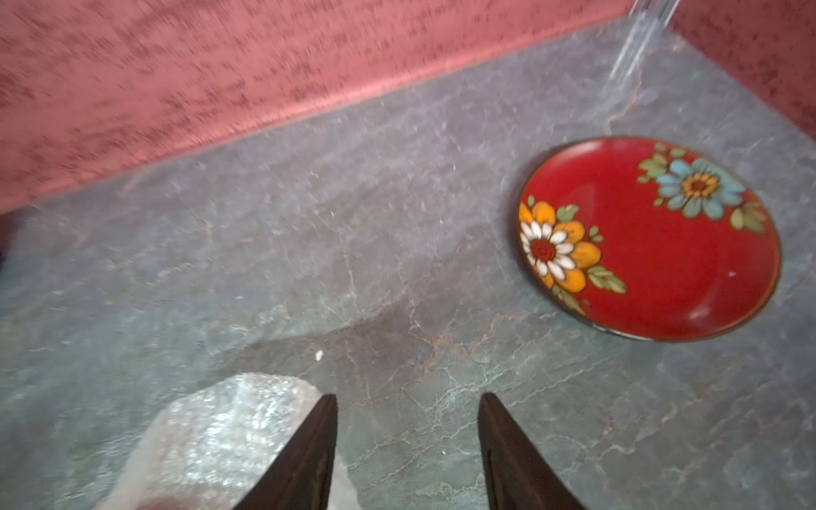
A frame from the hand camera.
(1) Would moving the gripper 0.09 meters in its pointing direction leave it still before the red flowered plate near x=650, y=241?
A. Yes B. No
Solution: A. Yes
(2) Identify whether the red flowered plate near x=650, y=241 is left or right of the gripper in the image.
A. left B. right
Solution: B. right
